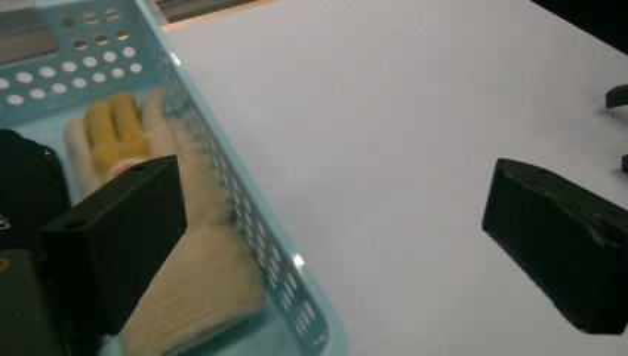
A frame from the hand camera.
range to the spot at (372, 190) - 26.4 cm
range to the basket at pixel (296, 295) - 15.1 cm
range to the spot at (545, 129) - 32.6 cm
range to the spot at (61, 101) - 26.3 cm
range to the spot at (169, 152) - 20.5 cm
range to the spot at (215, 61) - 32.9 cm
